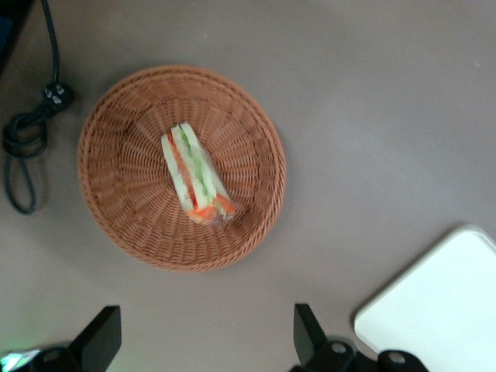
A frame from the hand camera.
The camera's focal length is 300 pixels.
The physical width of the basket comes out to 0.291 m.
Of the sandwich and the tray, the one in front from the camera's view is the sandwich.
